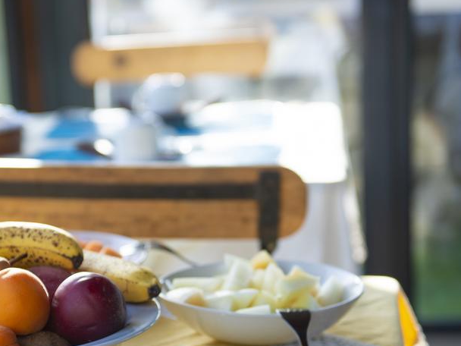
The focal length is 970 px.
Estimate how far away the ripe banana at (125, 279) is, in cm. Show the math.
Edges: (82, 262), (159, 294)
Physical span ≈ 8.3 cm
Span in the image = √((159 - 82)² + (294 - 262)²) = 83 px
Depth = focal length · physical span / span in the image = 970 · 8.3 / 83 = 97.0 cm
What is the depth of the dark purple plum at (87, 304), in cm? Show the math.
Edges: (50, 311), (126, 310)
Physical span ≈ 6.6 cm
Span in the image = √((126 - 50)² + (311 - 310)²) = 76 px
Depth = focal length · physical span / span in the image = 970 · 6.6 / 76 = 84.2 cm
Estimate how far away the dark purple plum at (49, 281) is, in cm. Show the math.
Edges: (31, 267), (53, 296)
Physical span ≈ 3.4 cm
Span in the image = √((53 - 31)² + (296 - 267)²) = 36 px
Depth = focal length · physical span / span in the image = 970 · 3.4 / 36 = 91.6 cm
